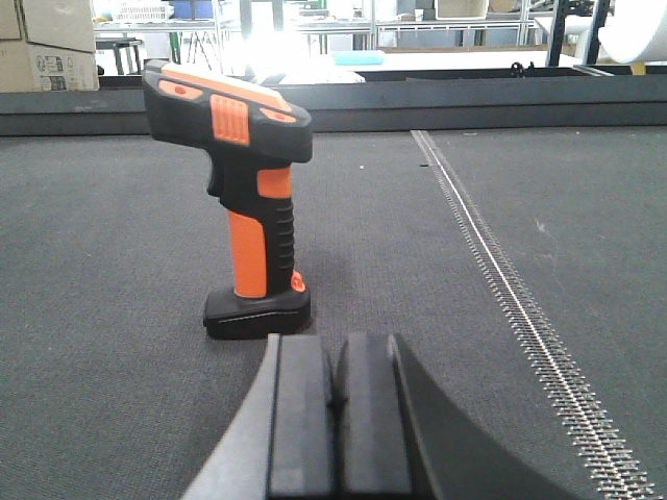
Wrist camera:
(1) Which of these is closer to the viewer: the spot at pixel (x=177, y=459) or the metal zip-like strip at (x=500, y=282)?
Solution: the spot at pixel (x=177, y=459)
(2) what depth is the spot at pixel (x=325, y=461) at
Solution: 7.7 cm
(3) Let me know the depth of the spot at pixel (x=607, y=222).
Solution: 53.8 cm
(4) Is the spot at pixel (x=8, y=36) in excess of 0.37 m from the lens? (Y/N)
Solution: Y
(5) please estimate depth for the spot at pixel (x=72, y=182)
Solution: 70.0 cm
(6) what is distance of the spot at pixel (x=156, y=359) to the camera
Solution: 34.6 cm
